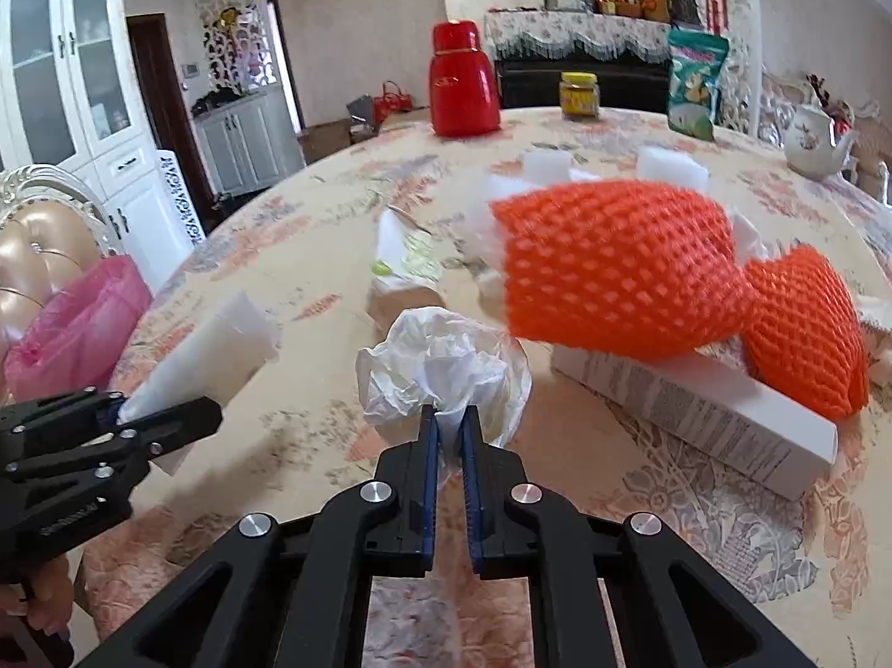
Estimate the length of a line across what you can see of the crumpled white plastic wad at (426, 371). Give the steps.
True size ≈ 6.7 cm
Edges: (355, 363), (531, 383)
Size in the image = sqrt((531 - 355)^2 + (383 - 363)^2) = 177 px
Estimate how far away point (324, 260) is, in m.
0.344
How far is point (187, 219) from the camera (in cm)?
183.7
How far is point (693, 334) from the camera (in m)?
0.129
